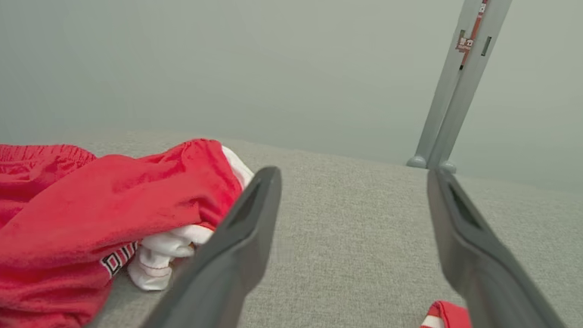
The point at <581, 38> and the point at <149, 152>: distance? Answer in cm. 71.9 cm
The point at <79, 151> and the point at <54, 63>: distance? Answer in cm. 51.2 cm
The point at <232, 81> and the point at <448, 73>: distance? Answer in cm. 39.7 cm
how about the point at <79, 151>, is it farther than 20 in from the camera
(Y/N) N
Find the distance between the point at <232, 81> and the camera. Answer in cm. Somewhere near 69.7 cm.
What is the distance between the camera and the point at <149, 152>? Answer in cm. Roughly 40.0 cm.
